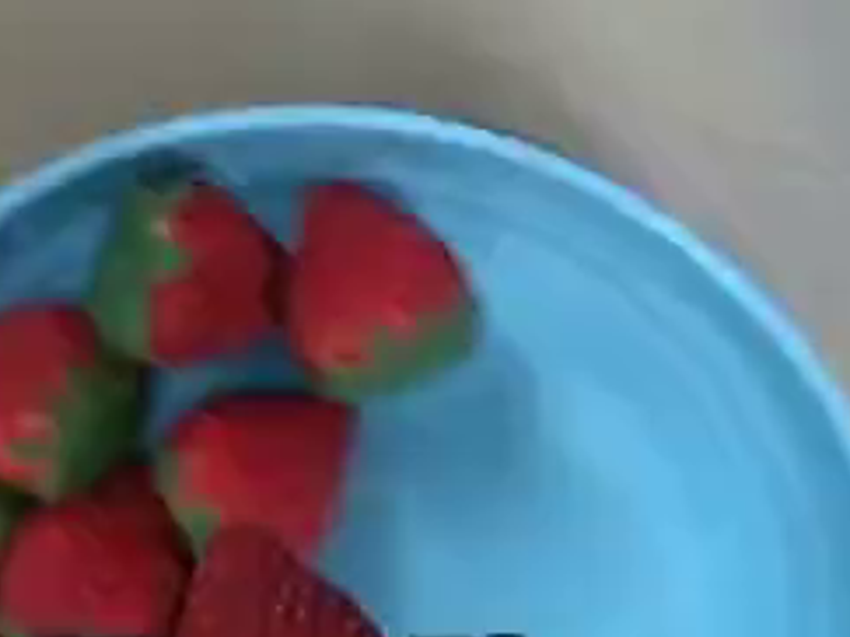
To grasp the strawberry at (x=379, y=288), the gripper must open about 3 cm.
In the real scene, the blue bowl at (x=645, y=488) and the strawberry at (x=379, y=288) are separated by 7 cm, point to point.
